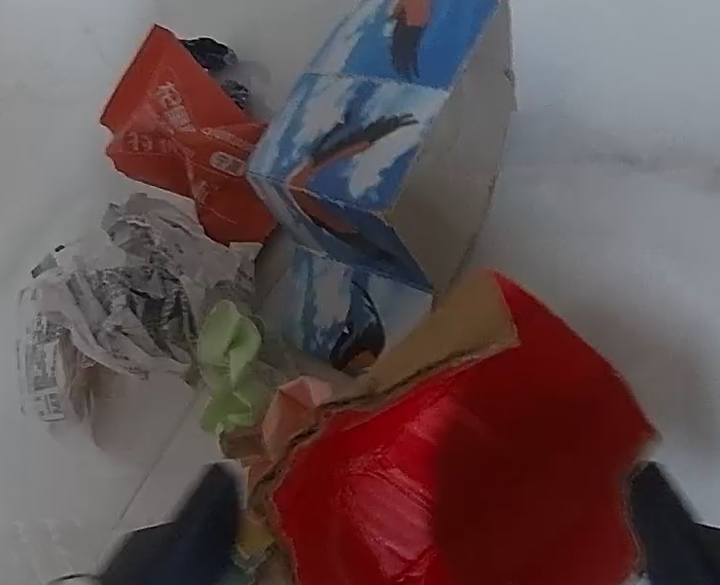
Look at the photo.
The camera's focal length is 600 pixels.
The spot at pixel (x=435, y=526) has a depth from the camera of 12 cm.
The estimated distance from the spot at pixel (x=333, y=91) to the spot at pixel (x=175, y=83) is 6 cm.
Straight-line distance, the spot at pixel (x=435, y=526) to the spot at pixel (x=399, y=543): 1 cm.
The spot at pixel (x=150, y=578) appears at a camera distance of 8 cm.
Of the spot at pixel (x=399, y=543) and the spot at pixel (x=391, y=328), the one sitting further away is the spot at pixel (x=391, y=328).
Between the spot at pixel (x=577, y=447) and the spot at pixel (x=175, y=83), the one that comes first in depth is the spot at pixel (x=577, y=447).
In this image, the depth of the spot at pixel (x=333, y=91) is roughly 14 cm.
